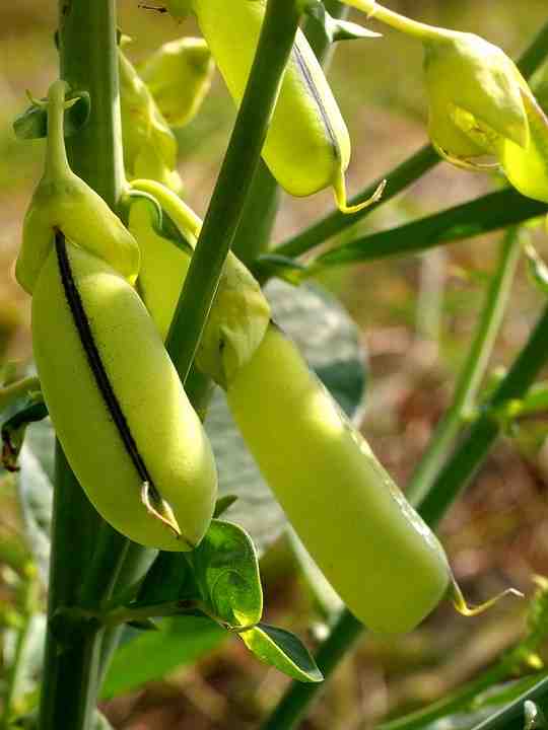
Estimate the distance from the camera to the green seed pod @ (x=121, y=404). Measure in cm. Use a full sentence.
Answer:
From the lens, the green seed pod @ (x=121, y=404) is about 19.9 cm away.
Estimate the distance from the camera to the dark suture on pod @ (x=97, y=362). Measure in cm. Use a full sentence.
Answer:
From the lens, the dark suture on pod @ (x=97, y=362) is about 20.0 cm away.
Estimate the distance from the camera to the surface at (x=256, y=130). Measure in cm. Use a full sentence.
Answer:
From the lens, the surface at (x=256, y=130) is about 19.9 cm away.
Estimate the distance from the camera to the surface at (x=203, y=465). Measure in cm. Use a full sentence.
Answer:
From the lens, the surface at (x=203, y=465) is about 20.2 cm away.
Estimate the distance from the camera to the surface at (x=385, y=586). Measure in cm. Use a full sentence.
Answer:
From the lens, the surface at (x=385, y=586) is about 22.3 cm away.
